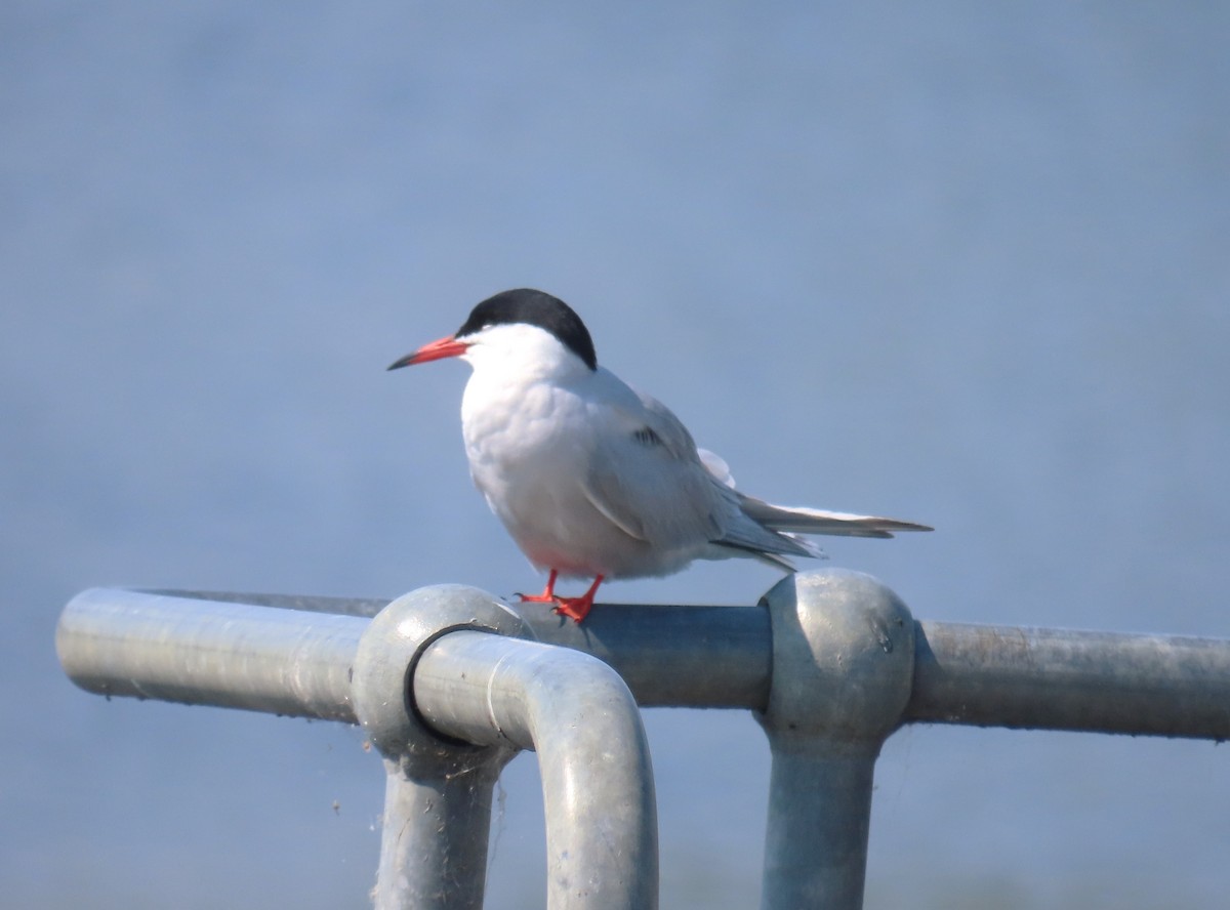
> At what distance from the camera does the bird at (602,461) appear? (in centimeters) Round it. Just the number.
102
